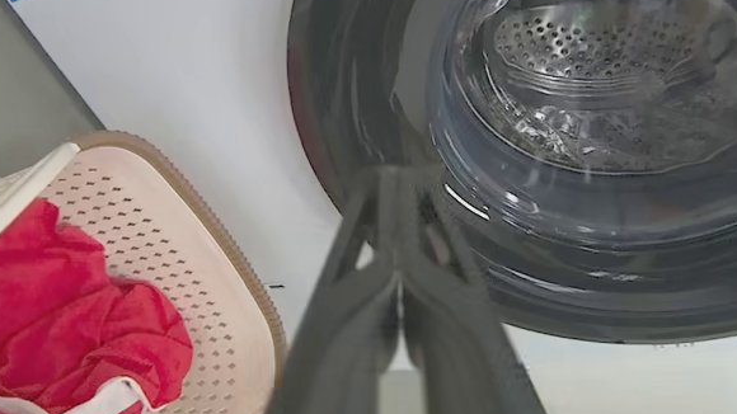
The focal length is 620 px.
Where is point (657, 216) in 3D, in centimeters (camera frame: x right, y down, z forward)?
(26.5, 0.8, 56.7)

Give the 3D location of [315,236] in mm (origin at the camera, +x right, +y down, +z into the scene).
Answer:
(-55, 28, 663)

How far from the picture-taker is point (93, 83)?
2.024 feet

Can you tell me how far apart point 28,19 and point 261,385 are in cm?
40.7

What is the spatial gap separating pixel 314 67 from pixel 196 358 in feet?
1.066

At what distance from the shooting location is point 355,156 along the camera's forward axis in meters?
0.540

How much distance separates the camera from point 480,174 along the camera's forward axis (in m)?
0.581

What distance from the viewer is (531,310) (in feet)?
2.023

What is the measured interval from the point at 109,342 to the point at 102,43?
267mm

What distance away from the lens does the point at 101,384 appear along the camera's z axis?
1.683 ft

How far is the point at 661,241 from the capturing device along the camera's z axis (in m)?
0.567

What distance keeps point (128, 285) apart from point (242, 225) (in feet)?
0.418

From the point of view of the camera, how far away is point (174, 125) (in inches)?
24.49

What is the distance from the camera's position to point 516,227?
0.600m

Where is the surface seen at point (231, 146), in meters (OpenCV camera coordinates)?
(-0.133, -0.061, 0.618)

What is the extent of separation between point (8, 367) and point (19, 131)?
0.695 feet

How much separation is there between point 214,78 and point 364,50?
15.8 centimetres

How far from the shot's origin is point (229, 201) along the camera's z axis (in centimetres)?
66.8
